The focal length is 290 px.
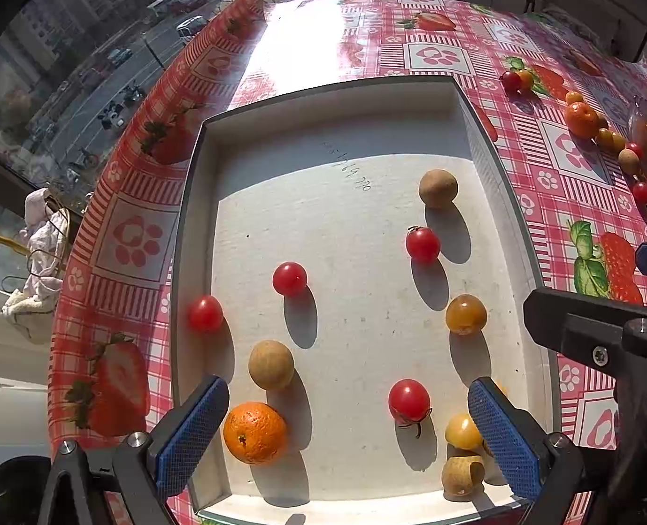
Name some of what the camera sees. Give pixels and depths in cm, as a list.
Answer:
- mandarin (255, 432): 12.7 cm
- white tray (360, 286): 17.0 cm
- brown longan (272, 364): 14.2 cm

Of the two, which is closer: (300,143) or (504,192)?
(504,192)

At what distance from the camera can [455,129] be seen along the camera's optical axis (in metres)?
0.195

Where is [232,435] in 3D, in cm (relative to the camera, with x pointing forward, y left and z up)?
(12.7, 5.0, -8.8)

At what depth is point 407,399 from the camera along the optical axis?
12.7 cm

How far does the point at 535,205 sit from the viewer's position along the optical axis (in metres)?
0.168

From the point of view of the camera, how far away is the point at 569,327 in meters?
0.057

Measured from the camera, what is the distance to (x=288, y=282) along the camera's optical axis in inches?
6.41

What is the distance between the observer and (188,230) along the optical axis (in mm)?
186

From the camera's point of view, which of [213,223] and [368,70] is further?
[368,70]

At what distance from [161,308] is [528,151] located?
0.321 meters

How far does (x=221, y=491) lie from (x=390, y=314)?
0.165 m

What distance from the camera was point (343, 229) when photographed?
18.4 cm

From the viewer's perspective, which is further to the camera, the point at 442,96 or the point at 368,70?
the point at 368,70

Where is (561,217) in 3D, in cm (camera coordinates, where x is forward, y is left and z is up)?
(16.0, -17.4, 3.9)

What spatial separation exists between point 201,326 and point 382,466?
0.137 meters

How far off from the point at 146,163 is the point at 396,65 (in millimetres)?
264

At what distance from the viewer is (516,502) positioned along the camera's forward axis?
83mm
